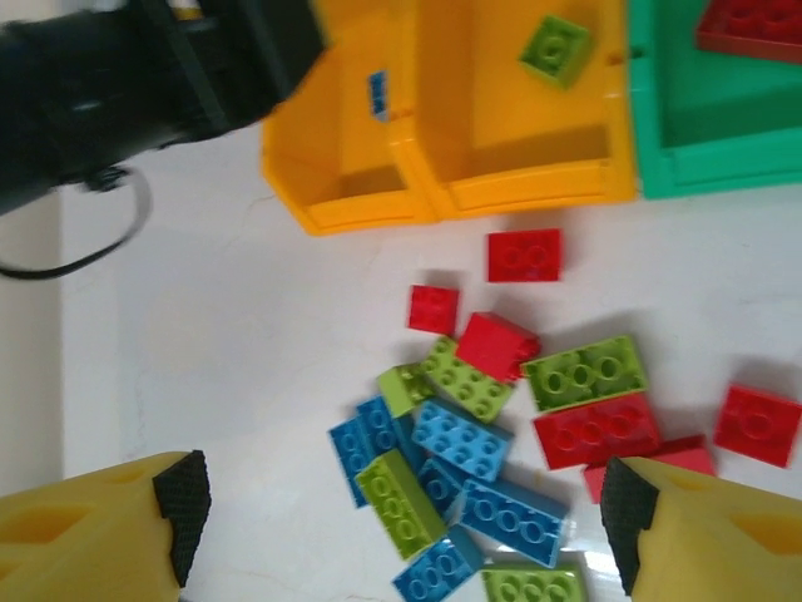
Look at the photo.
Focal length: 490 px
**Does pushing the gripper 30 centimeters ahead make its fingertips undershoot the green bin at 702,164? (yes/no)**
No.

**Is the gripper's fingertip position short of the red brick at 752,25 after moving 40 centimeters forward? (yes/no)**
No.

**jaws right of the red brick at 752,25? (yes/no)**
No.

